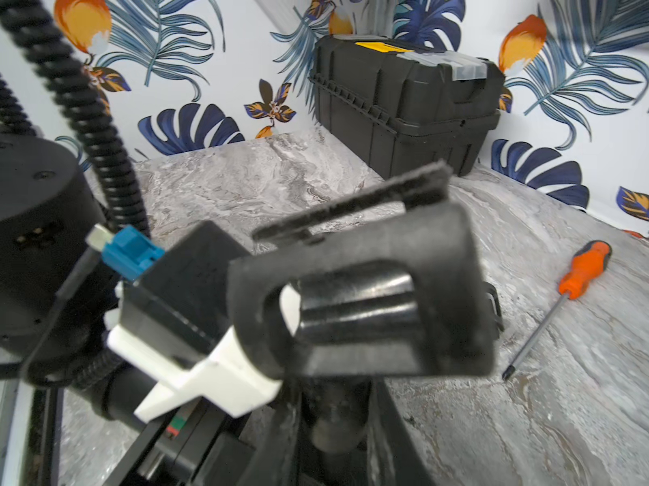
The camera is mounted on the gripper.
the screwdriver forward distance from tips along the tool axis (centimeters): 22.7
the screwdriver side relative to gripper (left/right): right
